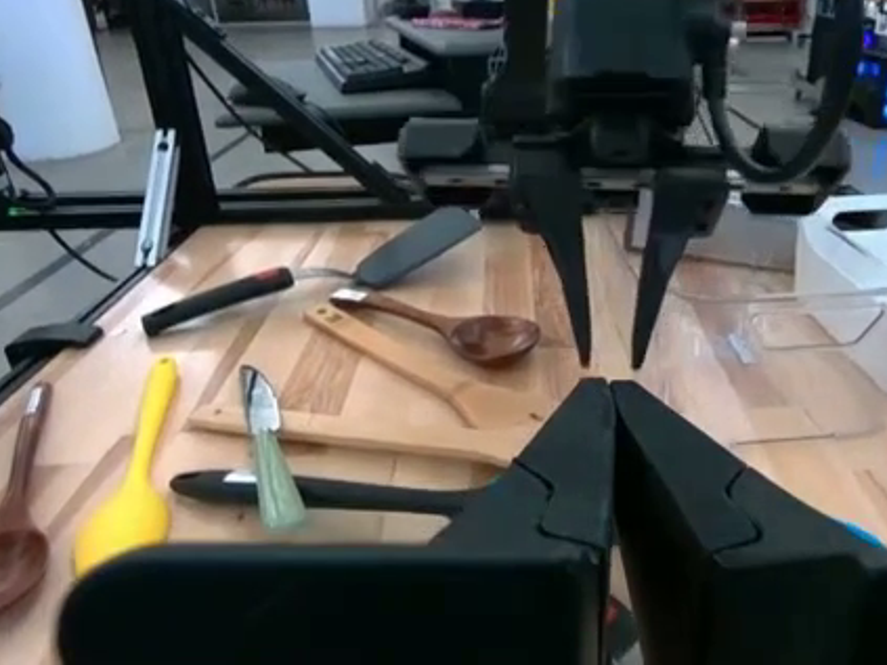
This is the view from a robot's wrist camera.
Query: If this photo were turned upside down, would the yellow spoon seen at (128, 521) show up to the right or left of the knife seen at (277, 489)?
Result: Right.
Query: If I tell someone standing where the camera is to look left of the yellow spoon seen at (128, 521) to find the knife seen at (277, 489), is that correct advice?
Result: No.
